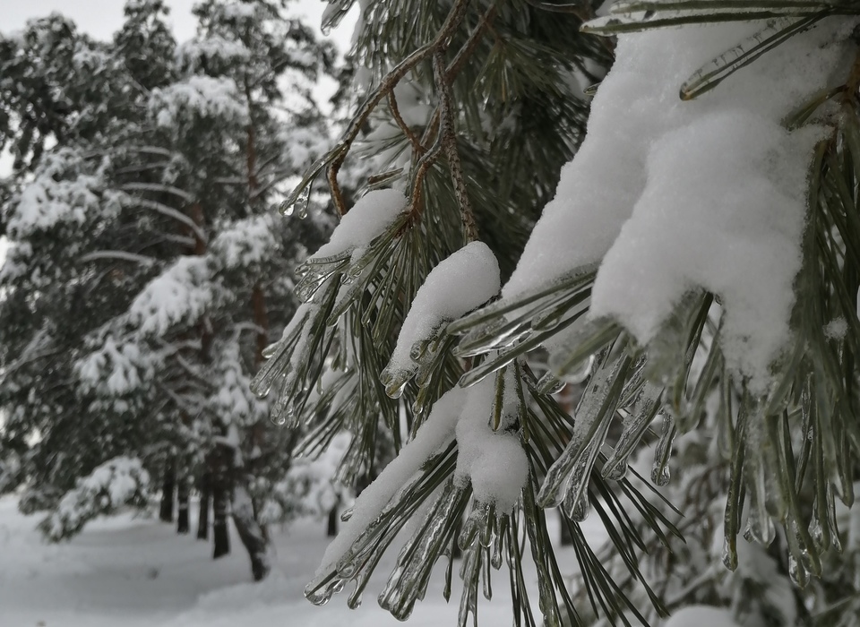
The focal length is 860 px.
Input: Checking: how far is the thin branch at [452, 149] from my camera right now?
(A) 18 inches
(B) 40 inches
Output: A
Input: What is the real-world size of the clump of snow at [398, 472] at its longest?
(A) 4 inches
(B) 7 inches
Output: A
